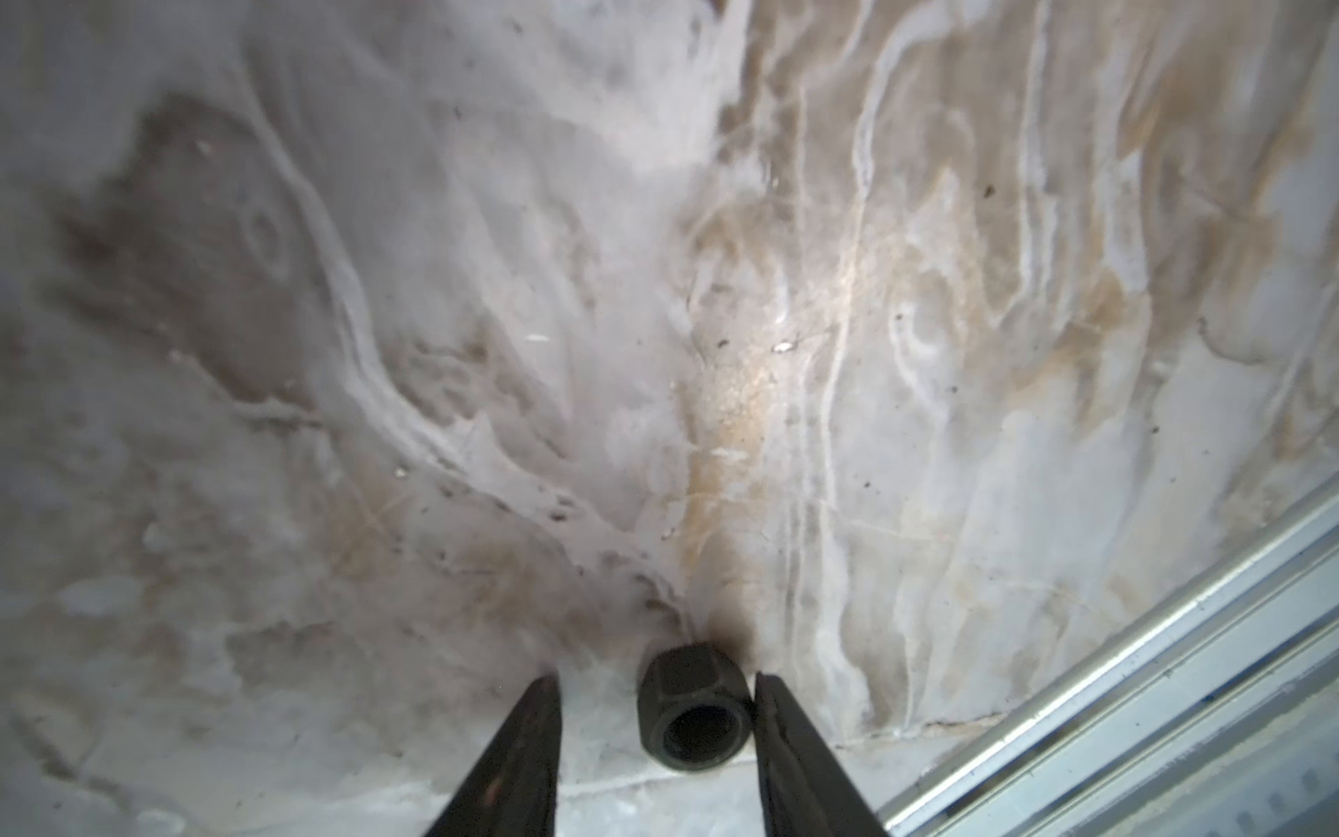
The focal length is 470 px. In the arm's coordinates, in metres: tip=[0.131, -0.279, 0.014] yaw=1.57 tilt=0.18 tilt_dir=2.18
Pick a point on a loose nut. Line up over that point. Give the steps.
Loose nut: pixel (692, 713)
Where the gripper would land: (656, 714)
Error right in the image ≈ 0.007 m
Error up in the image ≈ -0.001 m
Image right, in the arm's axes = (cos(yaw), sin(yaw)) = (cos(1.57), sin(1.57)) = (0.001, 1.000)
Image up, in the arm's axes = (-sin(yaw), cos(yaw)) = (-1.000, 0.001)
Move = error right × image right + error up × image up = 0.007 × (0.001, 1.000) + (-0.001) × (-1.000, 0.001) = (0.001, 0.007) m
Goal = tip + move = (0.131, -0.279) + (0.001, 0.007) = (0.132, -0.272) m
Length of the move = √(0.001² + 0.007²) = 0.007 m
Already lined up (within 0.02 m)? 0.007 < 0.02, so yes
